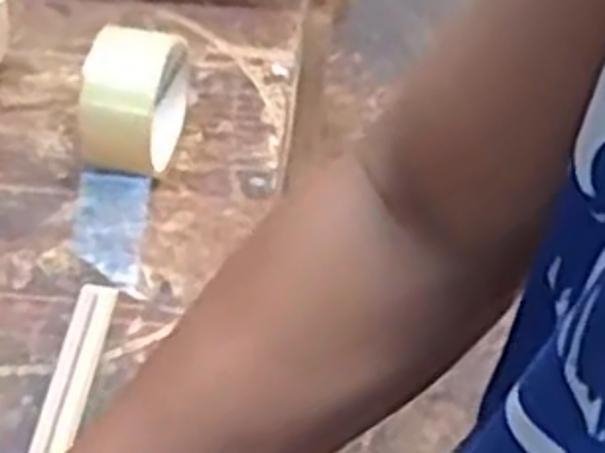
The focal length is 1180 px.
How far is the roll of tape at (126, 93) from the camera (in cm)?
76.2
